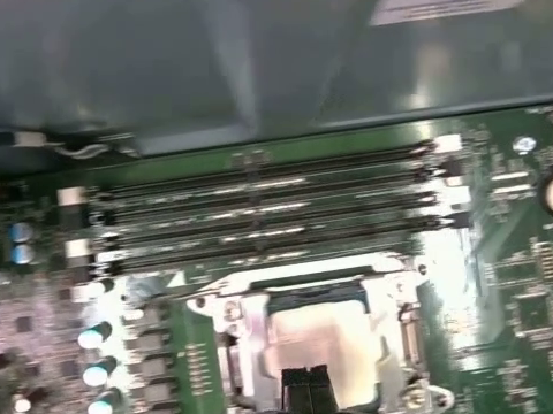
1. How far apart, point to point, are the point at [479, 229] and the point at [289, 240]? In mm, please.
81 millimetres
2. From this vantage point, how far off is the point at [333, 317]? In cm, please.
18.4 centimetres
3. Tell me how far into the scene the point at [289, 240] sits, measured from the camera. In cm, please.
19.1 centimetres
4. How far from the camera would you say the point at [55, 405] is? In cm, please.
18.9 centimetres
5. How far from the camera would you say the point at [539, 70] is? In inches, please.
5.8 inches
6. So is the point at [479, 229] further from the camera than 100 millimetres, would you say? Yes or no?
yes
